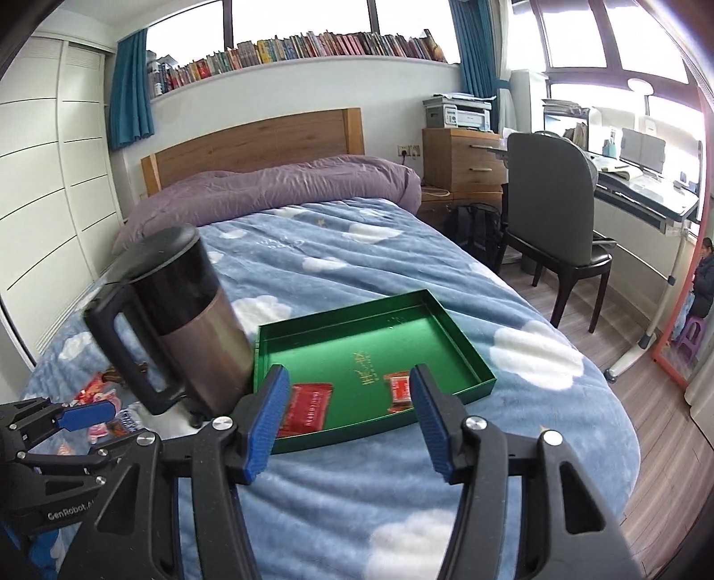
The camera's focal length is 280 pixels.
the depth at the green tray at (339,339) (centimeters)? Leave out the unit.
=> 43.5
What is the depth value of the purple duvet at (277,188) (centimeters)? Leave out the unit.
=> 114.8
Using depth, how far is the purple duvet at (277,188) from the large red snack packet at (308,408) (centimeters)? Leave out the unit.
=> 108.0
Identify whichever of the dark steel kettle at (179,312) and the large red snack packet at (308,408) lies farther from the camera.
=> large red snack packet
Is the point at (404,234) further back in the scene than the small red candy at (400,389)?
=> Yep
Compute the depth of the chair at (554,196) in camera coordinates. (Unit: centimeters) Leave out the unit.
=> 69.8
